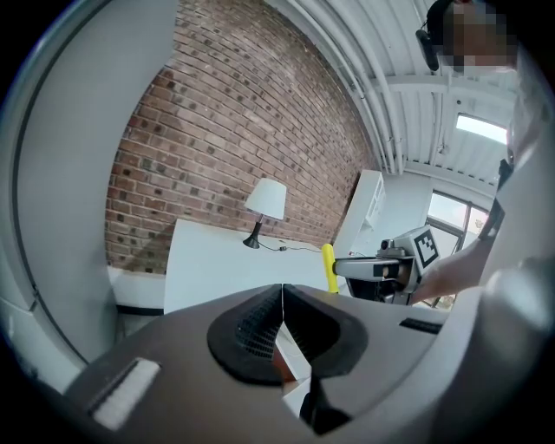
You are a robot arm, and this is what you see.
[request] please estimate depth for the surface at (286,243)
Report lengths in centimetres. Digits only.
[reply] 108
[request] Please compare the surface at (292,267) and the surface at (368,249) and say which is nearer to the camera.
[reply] surface at (292,267)
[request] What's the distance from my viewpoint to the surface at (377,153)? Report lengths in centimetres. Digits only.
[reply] 200
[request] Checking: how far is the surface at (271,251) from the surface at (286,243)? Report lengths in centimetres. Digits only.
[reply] 32
